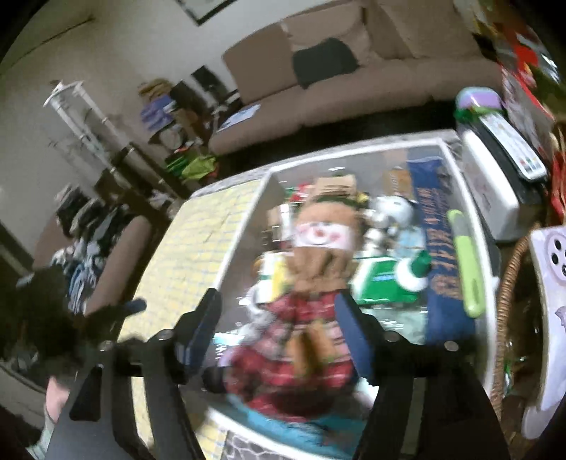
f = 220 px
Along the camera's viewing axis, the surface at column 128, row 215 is 1.097 meters out.
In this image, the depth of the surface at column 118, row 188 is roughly 1.178 meters.
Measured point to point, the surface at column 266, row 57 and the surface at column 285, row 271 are 1.520 meters apart.
